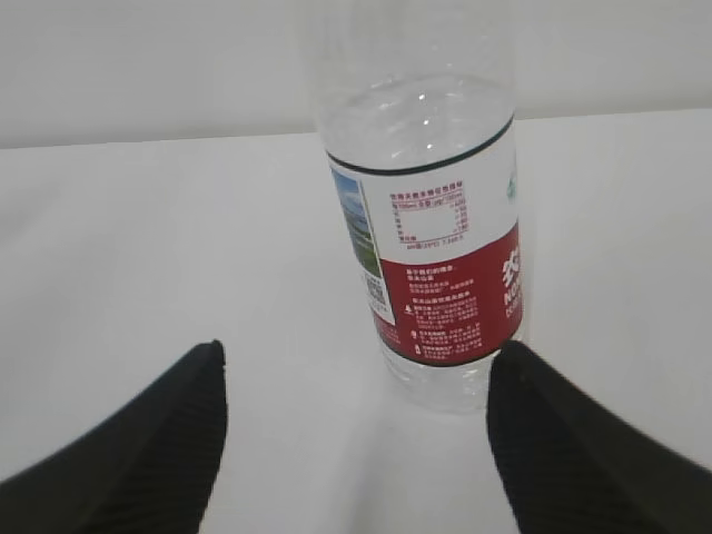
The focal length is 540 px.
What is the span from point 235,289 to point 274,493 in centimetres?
13.6

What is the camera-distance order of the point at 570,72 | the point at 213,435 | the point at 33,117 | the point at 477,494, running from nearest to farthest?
the point at 213,435 < the point at 477,494 < the point at 570,72 < the point at 33,117

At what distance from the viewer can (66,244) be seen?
414 mm

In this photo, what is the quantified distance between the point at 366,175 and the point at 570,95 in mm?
298

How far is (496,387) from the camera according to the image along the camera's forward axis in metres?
0.110

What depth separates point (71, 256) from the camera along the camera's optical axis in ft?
1.311

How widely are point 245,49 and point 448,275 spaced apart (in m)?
0.342

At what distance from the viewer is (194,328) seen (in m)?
0.311

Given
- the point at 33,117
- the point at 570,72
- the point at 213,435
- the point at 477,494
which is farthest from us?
the point at 33,117

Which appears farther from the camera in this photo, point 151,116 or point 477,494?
point 151,116

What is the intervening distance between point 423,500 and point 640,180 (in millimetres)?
229

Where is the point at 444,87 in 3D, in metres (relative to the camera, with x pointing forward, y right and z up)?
(0.155, 0.024, 0.045)

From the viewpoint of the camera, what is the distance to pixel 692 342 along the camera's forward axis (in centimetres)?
23.5

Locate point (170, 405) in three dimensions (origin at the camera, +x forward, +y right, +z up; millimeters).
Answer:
(87, -30, -25)

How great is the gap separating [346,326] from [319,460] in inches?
2.90

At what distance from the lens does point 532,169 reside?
0.358 meters

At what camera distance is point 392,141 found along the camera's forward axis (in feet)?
0.518

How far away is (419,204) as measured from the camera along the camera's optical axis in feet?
0.544

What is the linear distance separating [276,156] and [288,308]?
18.1cm

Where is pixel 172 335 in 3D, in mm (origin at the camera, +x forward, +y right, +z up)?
(310, -105, -50)

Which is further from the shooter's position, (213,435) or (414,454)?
(414,454)

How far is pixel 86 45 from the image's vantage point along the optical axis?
1.613 ft
